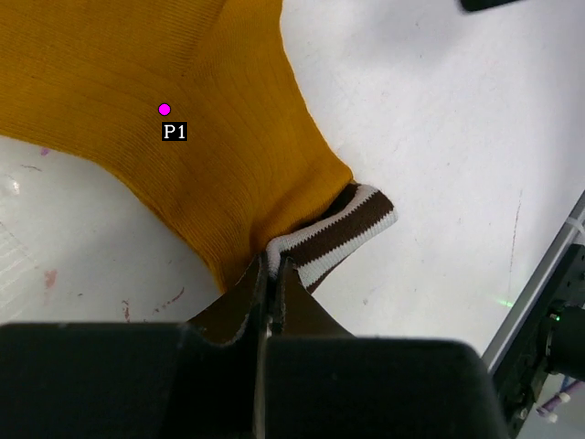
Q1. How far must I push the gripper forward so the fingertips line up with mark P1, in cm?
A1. 2.5

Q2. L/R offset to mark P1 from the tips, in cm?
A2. left by 3.7

